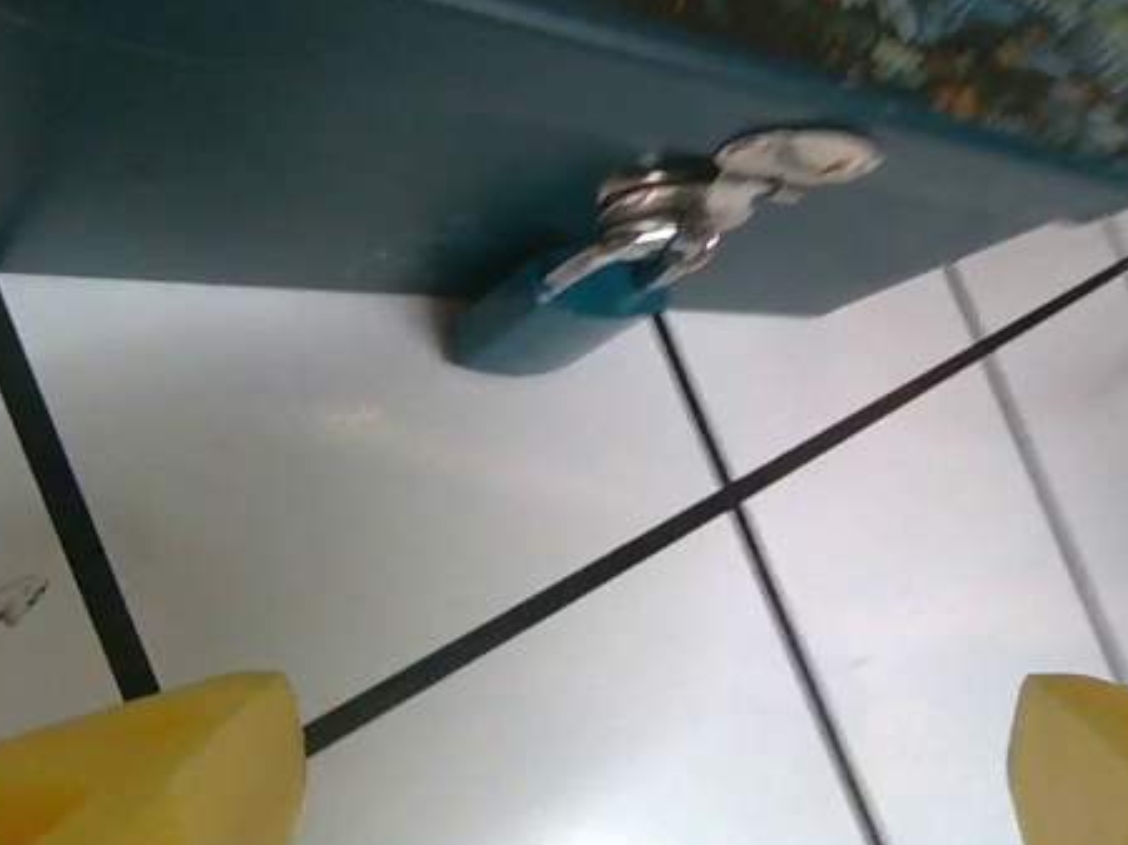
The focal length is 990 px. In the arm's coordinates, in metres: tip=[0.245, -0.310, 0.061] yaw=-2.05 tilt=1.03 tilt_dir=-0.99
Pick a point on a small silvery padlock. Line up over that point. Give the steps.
Small silvery padlock: at (627, 249)
Spot straight below the gripper: (405, 731)
Error right in the picture ~ 0.005 m
Error up in the picture ~ 0.057 m
Picture right, in the arm's axes = (cos(yaw), sin(yaw)) = (cos(-2.05), sin(-2.05)) = (-0.461, -0.887)
Picture up, in the arm's axes = (-sin(yaw), cos(yaw)) = (0.887, -0.461)
Move = error right * picture right + error up * picture up = 0.005 * (-0.461, -0.887) + 0.057 * (0.887, -0.461) = (0.048, -0.031) m
New position = tip + move = (0.245, -0.310) + (0.048, -0.031) = (0.293, -0.341) m
Distance to move = sqrt(0.048**2 + (-0.031)**2) = 0.057 m
Already lined up (within 0.02 m)? 0.057 >= 0.02, so no
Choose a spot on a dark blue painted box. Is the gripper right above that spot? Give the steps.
Dark blue painted box: at (347, 104)
Spot straight below the gripper: (405, 731)
Error right in the picture ~ -0.038 m
Error up in the picture ~ 0.051 m
Picture right, in the arm's axes = (cos(yaw), sin(yaw)) = (cos(-2.05), sin(-2.05)) = (-0.461, -0.887)
Picture up, in the arm's axes = (-sin(yaw), cos(yaw)) = (0.887, -0.461)
Move = error right * picture right + error up * picture up = -0.038 * (-0.461, -0.887) + 0.051 * (0.887, -0.461) = (0.063, 0.010) m
New position = tip + move = (0.245, -0.310) + (0.063, 0.010) = (0.308, -0.300) m
Distance to move = sqrt(0.063**2 + 0.010**2) = 0.064 m
Lined up (within 0.02 m)? 0.064 >= 0.02, so no
